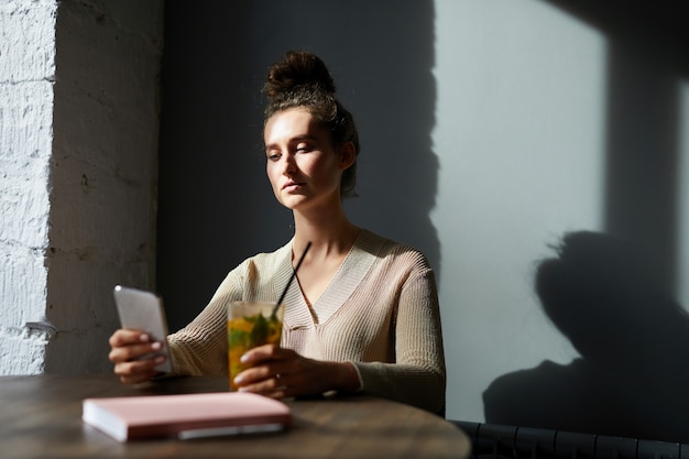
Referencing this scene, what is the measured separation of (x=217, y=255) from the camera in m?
2.10

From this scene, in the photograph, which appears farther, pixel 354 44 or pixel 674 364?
pixel 354 44

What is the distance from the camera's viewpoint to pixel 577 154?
1746 millimetres

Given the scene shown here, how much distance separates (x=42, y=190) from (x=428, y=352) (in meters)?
0.98

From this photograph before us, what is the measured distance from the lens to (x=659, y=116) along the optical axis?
1681 mm

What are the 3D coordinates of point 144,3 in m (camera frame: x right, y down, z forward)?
(-0.54, -0.60, 2.12)

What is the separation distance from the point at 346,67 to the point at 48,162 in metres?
0.75

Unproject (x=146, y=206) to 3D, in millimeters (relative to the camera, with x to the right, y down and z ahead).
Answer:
(-534, -62, 2135)

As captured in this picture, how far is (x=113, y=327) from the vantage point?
2029 millimetres

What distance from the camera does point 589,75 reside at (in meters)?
1.75

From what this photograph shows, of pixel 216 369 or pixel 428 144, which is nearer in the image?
pixel 216 369

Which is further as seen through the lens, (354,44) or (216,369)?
(354,44)

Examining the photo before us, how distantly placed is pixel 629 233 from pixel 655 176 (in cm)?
13

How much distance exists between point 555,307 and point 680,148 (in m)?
0.43

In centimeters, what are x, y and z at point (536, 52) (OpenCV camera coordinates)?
(44, -40, 179)

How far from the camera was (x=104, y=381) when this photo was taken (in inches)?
49.8

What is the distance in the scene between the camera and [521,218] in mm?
1792

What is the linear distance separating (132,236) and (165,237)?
10cm

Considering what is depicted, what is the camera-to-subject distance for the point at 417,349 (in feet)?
4.67

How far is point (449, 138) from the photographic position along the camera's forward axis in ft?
6.11

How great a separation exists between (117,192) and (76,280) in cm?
26
